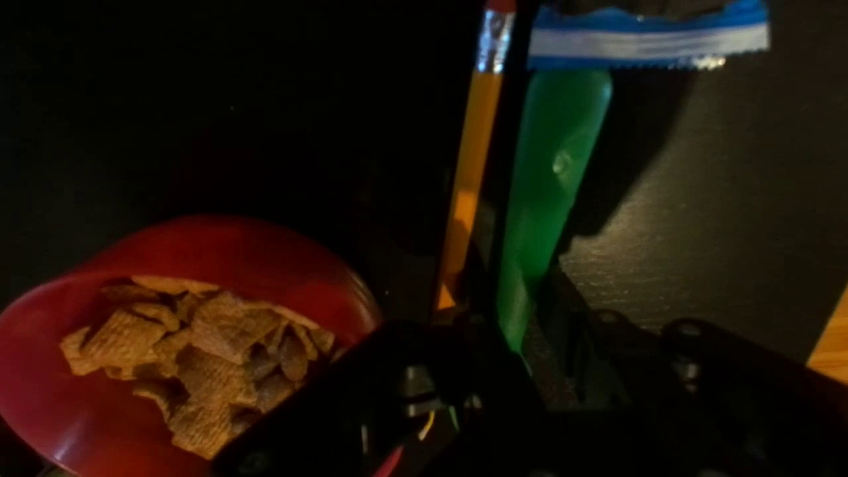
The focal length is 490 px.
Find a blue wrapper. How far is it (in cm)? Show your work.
Pixel: (649, 41)
Edges: (530, 40), (769, 33)
Size in the image = √((769 - 530)² + (40 - 33)²) = 239 px
Real size ≈ 5.4 cm
Distance = focal length · real size / size in the image = 490 · 5.4 / 239 = 11.1 cm
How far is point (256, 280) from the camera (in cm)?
12.8
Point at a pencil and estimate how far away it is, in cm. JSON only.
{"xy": [476, 142], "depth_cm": 14.4}
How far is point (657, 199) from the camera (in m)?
0.162
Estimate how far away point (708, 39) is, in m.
0.111
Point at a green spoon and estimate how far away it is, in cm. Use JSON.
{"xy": [556, 148], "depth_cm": 12.7}
